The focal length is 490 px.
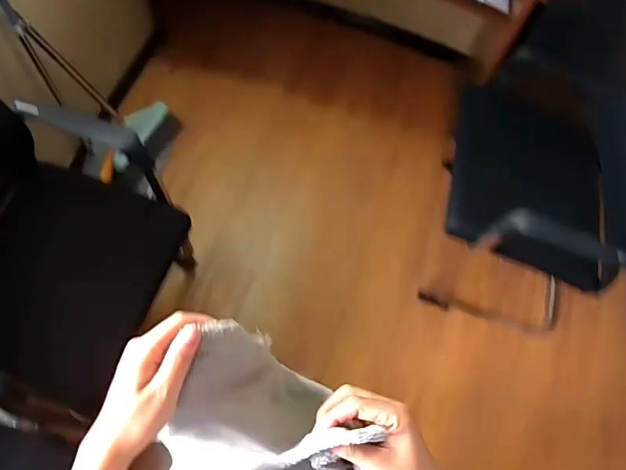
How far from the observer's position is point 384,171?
163.3cm

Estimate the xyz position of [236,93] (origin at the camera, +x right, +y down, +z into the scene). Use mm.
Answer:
(-258, -511, 1681)

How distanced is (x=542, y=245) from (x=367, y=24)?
123.9cm

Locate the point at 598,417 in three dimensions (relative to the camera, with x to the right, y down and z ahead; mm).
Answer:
(974, 548, 1328)

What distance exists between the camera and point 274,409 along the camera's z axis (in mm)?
392

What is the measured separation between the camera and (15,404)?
0.73 m

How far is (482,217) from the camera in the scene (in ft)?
3.61

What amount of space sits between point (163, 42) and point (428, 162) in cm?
107.2

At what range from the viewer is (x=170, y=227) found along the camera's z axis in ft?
3.35

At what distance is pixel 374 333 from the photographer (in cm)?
140.0

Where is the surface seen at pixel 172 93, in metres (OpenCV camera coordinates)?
(-0.486, -0.519, 1.647)

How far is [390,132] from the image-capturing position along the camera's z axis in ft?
5.44

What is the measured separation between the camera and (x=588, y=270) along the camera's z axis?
3.571 ft

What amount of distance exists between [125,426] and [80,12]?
4.255 ft

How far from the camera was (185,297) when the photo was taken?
1372mm
